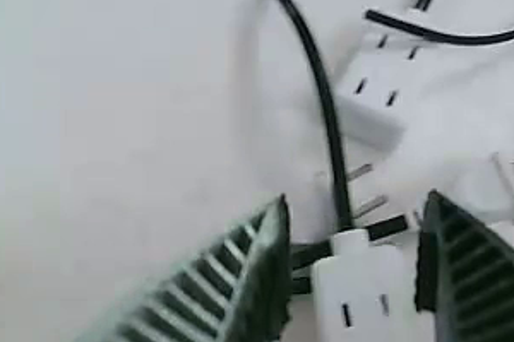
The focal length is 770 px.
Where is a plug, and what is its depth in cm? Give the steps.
Position in the image: (362, 286)
Opposite edges: (319, 333), (414, 320)
Span in the image = √((414 - 319)² + (333 - 320)²) = 96 px
Actual span ≈ 3.1 cm
Depth = focal length · actual span / span in the image = 770 · 3.1 / 96 = 24.9 cm
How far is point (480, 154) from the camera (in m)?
0.300
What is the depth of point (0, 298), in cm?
26.8
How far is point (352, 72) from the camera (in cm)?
30.4
